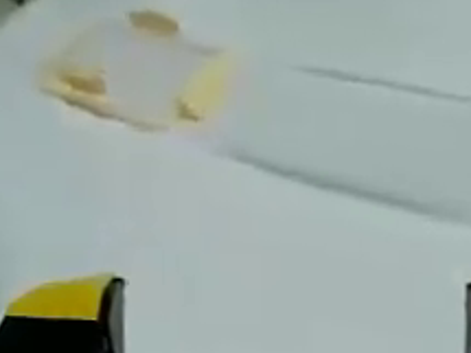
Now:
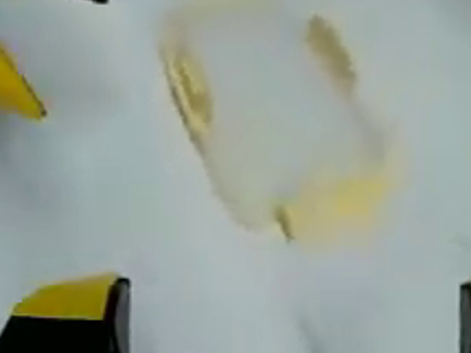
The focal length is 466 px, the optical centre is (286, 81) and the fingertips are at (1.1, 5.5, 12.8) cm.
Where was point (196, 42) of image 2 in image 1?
[70, 60]
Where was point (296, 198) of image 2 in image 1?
[187, 95]
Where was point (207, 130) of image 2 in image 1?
[107, 99]
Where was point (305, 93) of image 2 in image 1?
[154, 50]
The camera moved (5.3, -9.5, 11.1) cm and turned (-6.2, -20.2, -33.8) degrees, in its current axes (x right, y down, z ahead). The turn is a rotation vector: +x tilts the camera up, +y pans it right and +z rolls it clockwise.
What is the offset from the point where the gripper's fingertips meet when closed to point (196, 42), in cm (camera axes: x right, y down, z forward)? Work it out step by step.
In image 1: (70, 60)
Lens distortion: too large to triangulate
Estimated depth ≈ 33.2 cm
Right of the camera ≈ -6.6 cm
Down from the camera ≈ -2.8 cm
From the fingertips = (right, down, depth) - fingertips = (-6.6, -2.8, 33.2) - (1.1, 5.5, 12.8) = (-7.7, -8.3, 20.4) cm
Would closing now pinch that exact spot? no
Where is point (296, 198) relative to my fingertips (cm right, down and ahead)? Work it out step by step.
In image 1: (187, 95)
Lens distortion: small
Corrected for the turn = (187, 95) rotated by (6.2, 20.2, 33.8) degrees = (367, 37)
Disparity in y = 37 - 198 = -161 px
Pixels from centre = 37 - 81 = -44 px
Depth = (focal length × move down - pixels from centre × move ahead) / disparity = (466 × (-9.5) - (-44) × 11.1) / (-161) = (-4427 - (-488.4)) / (-161) = -3938.6 / (-161) = 24.5 cm
Right of the camera ≈ 0.6 cm
Down from the camera ≈ 6.3 cm
From the fingertips = (right, down, depth) - fingertips = (0.6, 6.3, 24.5) - (1.1, 5.5, 12.8) = (-0.5, 0.8, 11.7) cm
Would closing now pinch that exact spot? no
